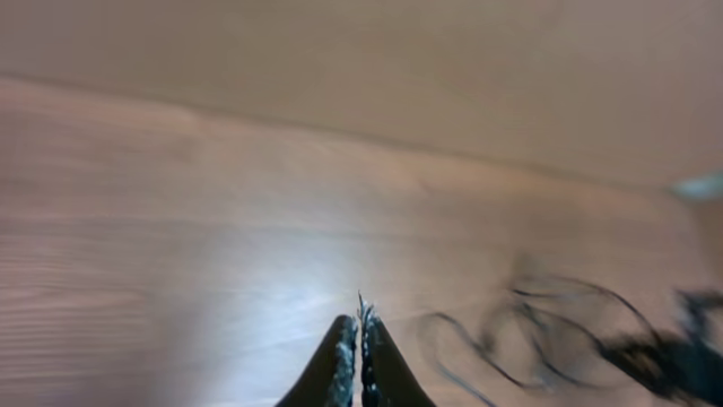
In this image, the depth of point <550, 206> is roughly 0.715m.
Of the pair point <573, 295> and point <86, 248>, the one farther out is point <573, 295>.
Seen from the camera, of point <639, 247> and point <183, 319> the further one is point <639, 247>.
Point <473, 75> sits 0.474m from the camera.
